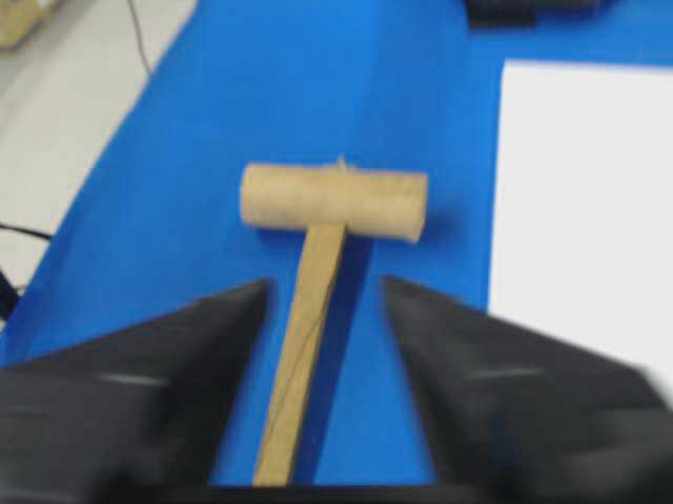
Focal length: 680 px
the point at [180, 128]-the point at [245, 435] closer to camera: The point at [245, 435]
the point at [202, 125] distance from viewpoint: 0.556 m
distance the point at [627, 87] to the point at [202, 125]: 0.335 m
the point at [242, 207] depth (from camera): 0.441 m
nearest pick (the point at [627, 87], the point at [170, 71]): The point at [627, 87]
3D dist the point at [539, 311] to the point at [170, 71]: 0.397 m
